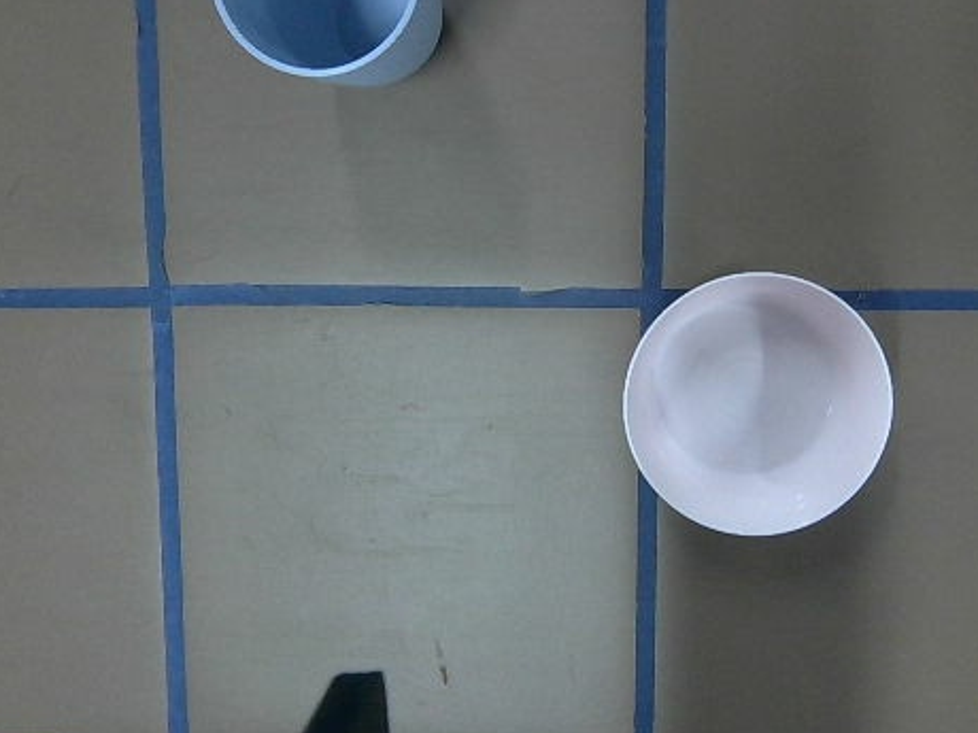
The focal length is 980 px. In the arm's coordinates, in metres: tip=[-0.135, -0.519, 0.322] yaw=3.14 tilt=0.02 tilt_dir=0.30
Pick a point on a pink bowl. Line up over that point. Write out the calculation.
Pink bowl: pixel (757, 400)
Spot straight below the gripper: (646, 379)
Gap right in the picture ≈ 0.055 m
Gap up in the picture ≈ -0.012 m
Picture right, in the arm's axes = (cos(yaw), sin(yaw)) = (cos(3.14), sin(3.14)) = (-1.000, 0.002)
Picture up, in the arm's axes = (-sin(yaw), cos(yaw)) = (-0.002, -1.000)
Move = gap right × picture right + gap up × picture up = 0.055 × (-1.000, 0.002) + (-0.012) × (-0.002, -1.000) = (-0.055, 0.012) m
Goal = tip + move = (-0.135, -0.519) + (-0.055, 0.012) = (-0.190, -0.507) m
Distance to move = √((-0.055)² + 0.012²) = 0.056 m
Lined up before moving (within 0.02 m)? 0.056 ≥ 0.02, so no
